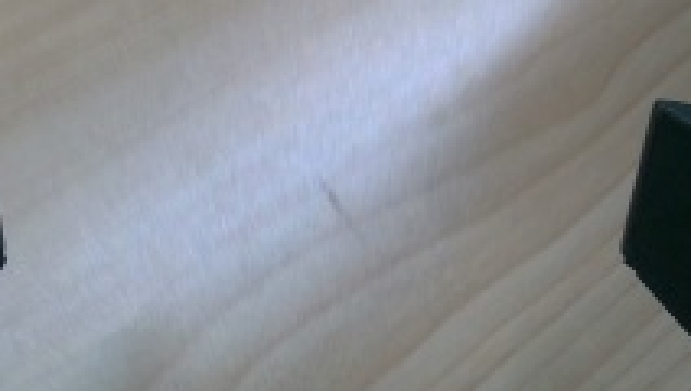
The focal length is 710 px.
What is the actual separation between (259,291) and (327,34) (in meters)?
0.071

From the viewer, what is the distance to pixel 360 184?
176mm

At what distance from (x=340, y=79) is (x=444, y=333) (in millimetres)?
68

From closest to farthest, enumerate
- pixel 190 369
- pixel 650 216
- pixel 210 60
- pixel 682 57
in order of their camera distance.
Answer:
pixel 650 216
pixel 190 369
pixel 210 60
pixel 682 57

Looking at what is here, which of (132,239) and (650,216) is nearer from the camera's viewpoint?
(650,216)

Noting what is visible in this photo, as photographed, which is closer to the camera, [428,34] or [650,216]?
[650,216]

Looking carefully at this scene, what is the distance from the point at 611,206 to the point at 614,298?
0.075 ft

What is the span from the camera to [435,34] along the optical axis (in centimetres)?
19.2

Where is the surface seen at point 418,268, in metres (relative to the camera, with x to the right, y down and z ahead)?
(0.017, 0.017, 0.172)

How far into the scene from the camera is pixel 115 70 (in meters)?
0.175

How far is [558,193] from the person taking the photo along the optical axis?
0.601 ft

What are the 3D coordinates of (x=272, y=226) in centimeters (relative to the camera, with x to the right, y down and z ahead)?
(-1.8, 0.7, 17.0)

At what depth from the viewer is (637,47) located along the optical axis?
0.199 meters

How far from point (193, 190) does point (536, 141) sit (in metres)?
0.088

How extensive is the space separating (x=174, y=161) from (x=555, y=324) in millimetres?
99

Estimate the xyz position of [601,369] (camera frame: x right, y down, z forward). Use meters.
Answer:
(0.058, 0.040, 0.172)

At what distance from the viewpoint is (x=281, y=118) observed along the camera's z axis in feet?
0.585

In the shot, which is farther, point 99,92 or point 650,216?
point 99,92

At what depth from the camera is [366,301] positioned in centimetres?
16.8

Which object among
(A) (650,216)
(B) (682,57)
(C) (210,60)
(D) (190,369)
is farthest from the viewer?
(B) (682,57)

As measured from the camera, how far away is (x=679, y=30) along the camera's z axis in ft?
0.666

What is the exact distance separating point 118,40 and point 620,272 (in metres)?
0.138

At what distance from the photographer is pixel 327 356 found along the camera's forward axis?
163 mm
